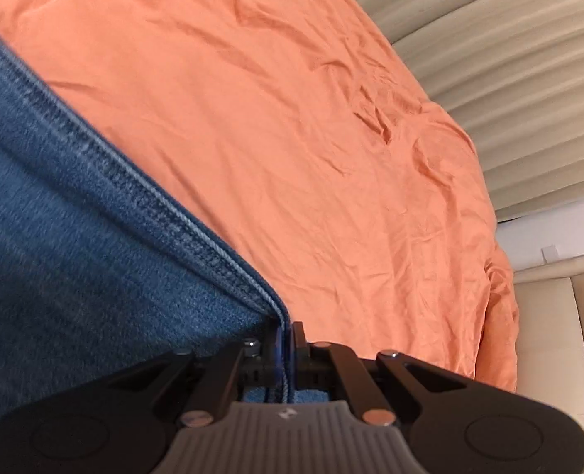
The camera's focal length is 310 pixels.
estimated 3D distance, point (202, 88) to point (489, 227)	0.725 m
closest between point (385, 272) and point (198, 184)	point (198, 184)
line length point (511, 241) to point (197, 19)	1.897 m
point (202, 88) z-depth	0.211 m
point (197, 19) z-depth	0.223 m
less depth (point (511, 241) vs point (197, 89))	point (197, 89)
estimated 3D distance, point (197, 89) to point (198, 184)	0.083 m
